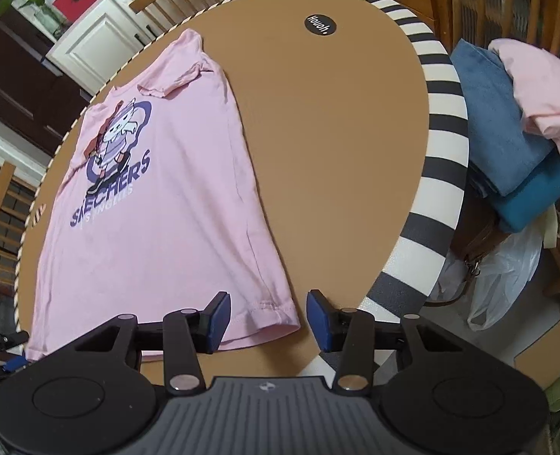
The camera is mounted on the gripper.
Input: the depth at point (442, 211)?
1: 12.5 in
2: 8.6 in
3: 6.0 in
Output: 3
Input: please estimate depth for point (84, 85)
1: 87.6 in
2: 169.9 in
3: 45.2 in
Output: 3
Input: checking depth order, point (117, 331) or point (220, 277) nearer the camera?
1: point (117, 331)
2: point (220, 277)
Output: 1
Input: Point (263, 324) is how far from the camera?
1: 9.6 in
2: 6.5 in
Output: 2
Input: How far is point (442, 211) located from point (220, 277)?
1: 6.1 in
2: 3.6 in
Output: 1
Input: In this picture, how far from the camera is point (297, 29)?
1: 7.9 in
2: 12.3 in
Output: 2
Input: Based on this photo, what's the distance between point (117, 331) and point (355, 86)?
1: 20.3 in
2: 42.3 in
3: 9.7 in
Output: 3
